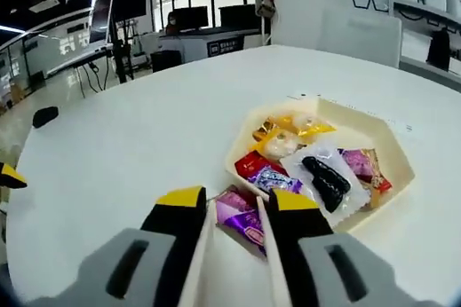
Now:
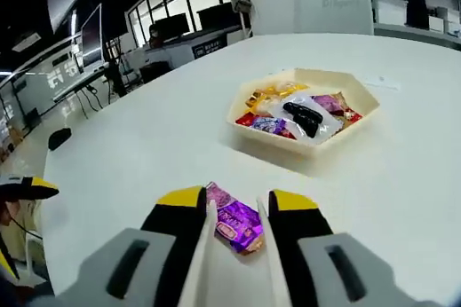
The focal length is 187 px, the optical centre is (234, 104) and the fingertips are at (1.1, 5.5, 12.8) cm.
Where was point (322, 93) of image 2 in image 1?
[352, 147]
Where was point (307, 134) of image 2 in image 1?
[327, 208]
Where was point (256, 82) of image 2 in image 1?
[269, 108]
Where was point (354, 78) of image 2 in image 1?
[389, 129]
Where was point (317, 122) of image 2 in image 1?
[342, 192]
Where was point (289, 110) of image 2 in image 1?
[309, 167]
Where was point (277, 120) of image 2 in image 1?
[291, 180]
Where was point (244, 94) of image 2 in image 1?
[253, 124]
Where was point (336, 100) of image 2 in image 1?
[367, 160]
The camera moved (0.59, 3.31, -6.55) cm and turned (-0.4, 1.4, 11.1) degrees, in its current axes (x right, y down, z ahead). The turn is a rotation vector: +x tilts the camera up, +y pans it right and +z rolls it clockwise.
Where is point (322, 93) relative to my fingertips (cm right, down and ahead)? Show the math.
Match in image 1: (352, 147)
Lens distortion: too large to triangulate
Depth ≈ 28.7 cm
Right of the camera ≈ 14.6 cm
Down from the camera ≈ -1.8 cm
From the fingertips = (right, down, depth) - fingertips = (14.6, -1.8, 28.7) - (1.1, 5.5, 12.8) = (13.5, -7.3, 15.9) cm
Between the fingers? no
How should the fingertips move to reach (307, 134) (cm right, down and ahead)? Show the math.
Match in image 1: (327, 208)
Lens distortion: too large to triangulate
Depth ≈ 18.6 cm
Right of the camera ≈ 7.7 cm
Down from the camera ≈ 3.2 cm
From the fingertips = (right, down, depth) - fingertips = (7.7, 3.2, 18.6) - (1.1, 5.5, 12.8) = (6.6, -2.3, 5.8) cm
Between the fingers? no
